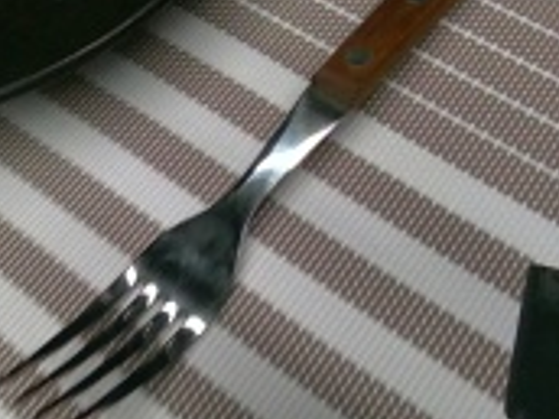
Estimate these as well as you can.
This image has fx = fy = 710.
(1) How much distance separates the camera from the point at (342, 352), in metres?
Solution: 0.161 metres
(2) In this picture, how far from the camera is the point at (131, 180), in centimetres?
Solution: 17.9 centimetres
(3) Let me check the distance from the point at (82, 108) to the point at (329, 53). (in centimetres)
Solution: 6.9 centimetres
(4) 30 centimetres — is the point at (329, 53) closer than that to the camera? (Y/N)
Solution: Y
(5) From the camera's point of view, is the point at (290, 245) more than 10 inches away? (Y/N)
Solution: N
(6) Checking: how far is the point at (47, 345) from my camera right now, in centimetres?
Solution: 15.8 centimetres
